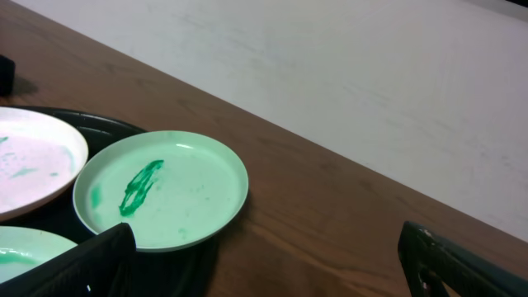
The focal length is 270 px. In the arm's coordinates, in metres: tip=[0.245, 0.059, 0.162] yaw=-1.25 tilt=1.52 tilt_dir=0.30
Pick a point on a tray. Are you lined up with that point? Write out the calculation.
Tray: at (171, 273)
Spot straight below the gripper: below the picture
Offset right in the picture ≈ -0.036 m
Offset up in the picture ≈ 0.100 m
Picture right, in the arm's axes = (cos(yaw), sin(yaw)) = (cos(-1.25), sin(-1.25)) = (0.315, -0.949)
Picture up, in the arm's axes = (-sin(yaw), cos(yaw)) = (0.949, 0.315)
Move = offset right · picture right + offset up · picture up = -0.036 · (0.315, -0.949) + 0.100 · (0.949, 0.315) = (0.084, 0.066) m
Goal = tip + move = (0.245, 0.059) + (0.084, 0.066) = (0.329, 0.125) m
Length of the move = √(0.084² + 0.066²) = 0.107 m
Lined up (within 0.02 m)? 0.107 ≥ 0.02, so no
